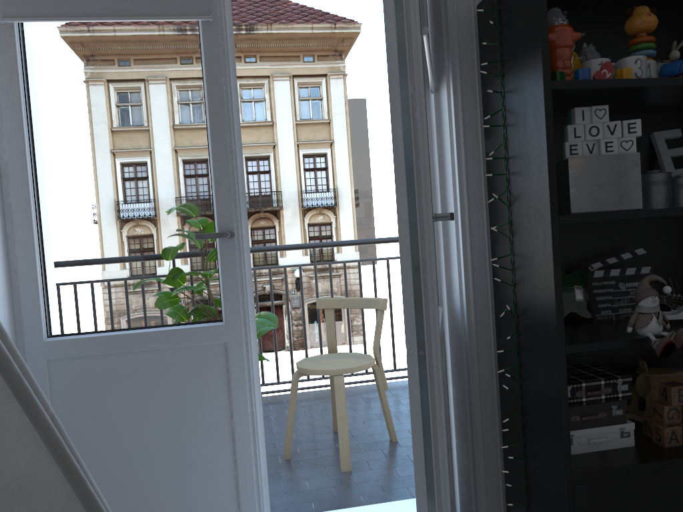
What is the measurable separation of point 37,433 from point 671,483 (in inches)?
54.7

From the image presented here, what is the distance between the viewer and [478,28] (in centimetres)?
166

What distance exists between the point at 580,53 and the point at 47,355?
1698 millimetres

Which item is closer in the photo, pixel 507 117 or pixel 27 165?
pixel 507 117

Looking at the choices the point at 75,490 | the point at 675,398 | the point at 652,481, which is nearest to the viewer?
the point at 75,490

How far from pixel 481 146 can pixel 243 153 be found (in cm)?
2268

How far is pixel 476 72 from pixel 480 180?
31 centimetres

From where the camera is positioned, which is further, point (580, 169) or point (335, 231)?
point (335, 231)

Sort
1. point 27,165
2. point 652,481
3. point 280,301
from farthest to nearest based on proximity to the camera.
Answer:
1. point 280,301
2. point 27,165
3. point 652,481

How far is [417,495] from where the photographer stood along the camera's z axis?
132 centimetres

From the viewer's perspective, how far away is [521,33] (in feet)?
4.66

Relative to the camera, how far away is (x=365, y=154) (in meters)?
45.1

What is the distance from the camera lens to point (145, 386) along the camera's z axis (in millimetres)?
1721

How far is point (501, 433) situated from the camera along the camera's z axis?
1713mm

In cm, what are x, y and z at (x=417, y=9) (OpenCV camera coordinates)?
(16, -52, 123)

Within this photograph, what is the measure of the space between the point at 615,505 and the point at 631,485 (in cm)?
6

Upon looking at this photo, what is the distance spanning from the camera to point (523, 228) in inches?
58.5

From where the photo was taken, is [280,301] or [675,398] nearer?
[675,398]

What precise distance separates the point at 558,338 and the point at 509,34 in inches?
29.8

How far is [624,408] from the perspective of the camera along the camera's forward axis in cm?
152

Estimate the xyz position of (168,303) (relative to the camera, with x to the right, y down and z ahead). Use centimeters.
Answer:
(-51, 12, 173)

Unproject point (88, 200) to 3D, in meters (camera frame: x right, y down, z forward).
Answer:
(-0.72, -0.17, 1.69)

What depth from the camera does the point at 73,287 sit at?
169 centimetres
